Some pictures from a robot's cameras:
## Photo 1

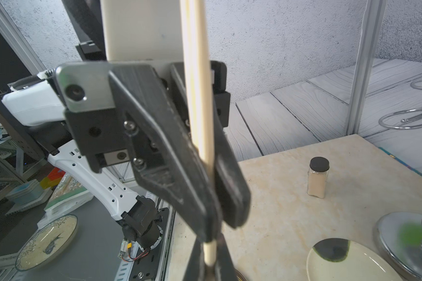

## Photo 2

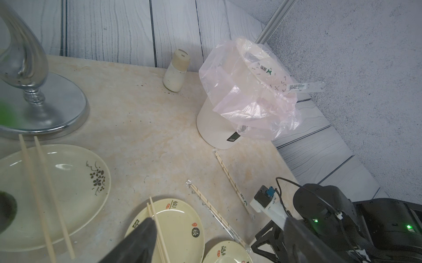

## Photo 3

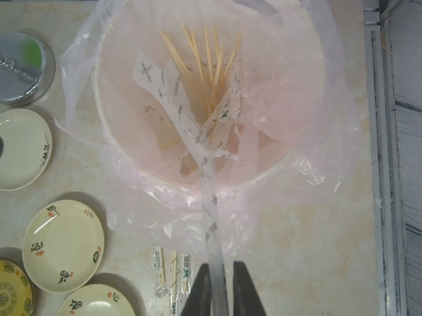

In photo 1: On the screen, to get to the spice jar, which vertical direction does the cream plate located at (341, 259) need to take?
Up.
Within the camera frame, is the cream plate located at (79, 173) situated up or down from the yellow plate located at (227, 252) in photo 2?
Up.
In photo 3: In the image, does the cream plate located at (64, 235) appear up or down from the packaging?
Down.
